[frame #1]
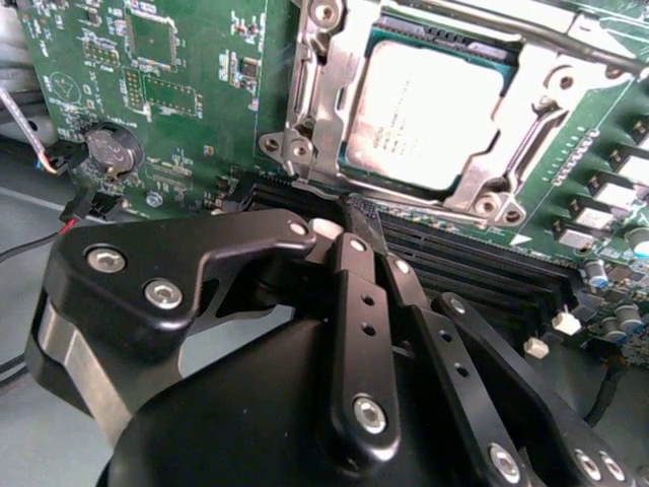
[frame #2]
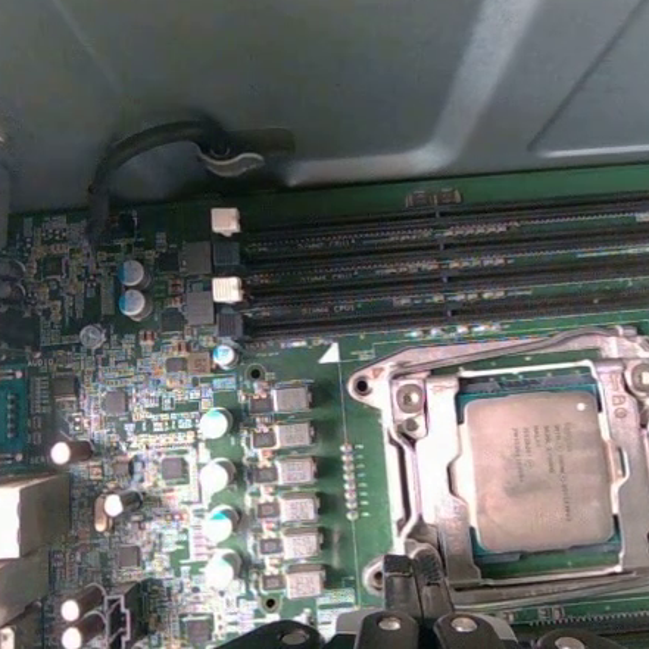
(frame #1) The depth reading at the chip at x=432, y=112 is twelve centimetres.
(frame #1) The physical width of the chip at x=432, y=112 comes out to four centimetres.
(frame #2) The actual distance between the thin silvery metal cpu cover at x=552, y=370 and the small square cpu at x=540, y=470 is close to three centimetres.
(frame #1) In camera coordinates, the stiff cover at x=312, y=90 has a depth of thirteen centimetres.
